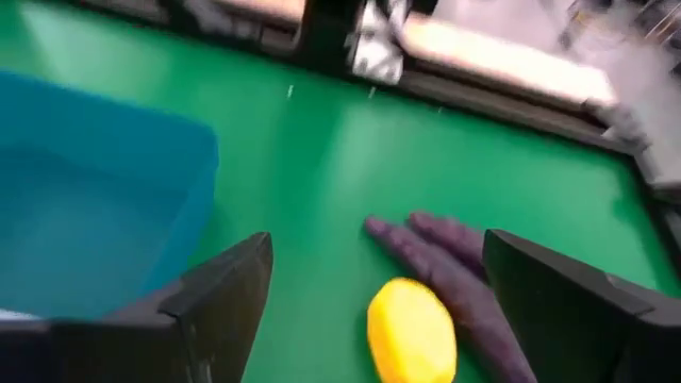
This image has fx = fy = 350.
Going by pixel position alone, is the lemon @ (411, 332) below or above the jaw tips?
The lemon @ (411, 332) appears below the jaw tips in the camera image.
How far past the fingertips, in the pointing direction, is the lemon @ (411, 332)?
Approximately 6.5 cm.
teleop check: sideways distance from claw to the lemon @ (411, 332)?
Roughly 3.1 cm right for the lemon @ (411, 332).
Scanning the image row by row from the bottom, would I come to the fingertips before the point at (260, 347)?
No.
